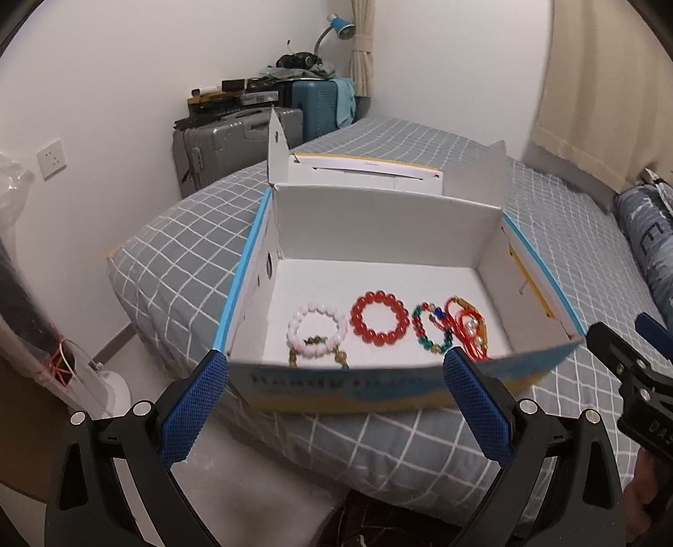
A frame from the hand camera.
The surface at x=141, y=350 is it farther from camera than the surface at x=434, y=73?
Answer:
No.
The surface at x=326, y=418 is it farther from camera than the surface at x=173, y=145?
Answer:
No.
The surface at x=462, y=132 is it farther from camera than the surface at x=499, y=254?
Answer:
Yes.
Estimate, in the real 3D scene, the distance from the surface at x=261, y=221 to the surface at x=434, y=73.
Answer:
1273 mm.
For this image, determine the depth of the surface at x=261, y=221.
Answer:
267 mm.
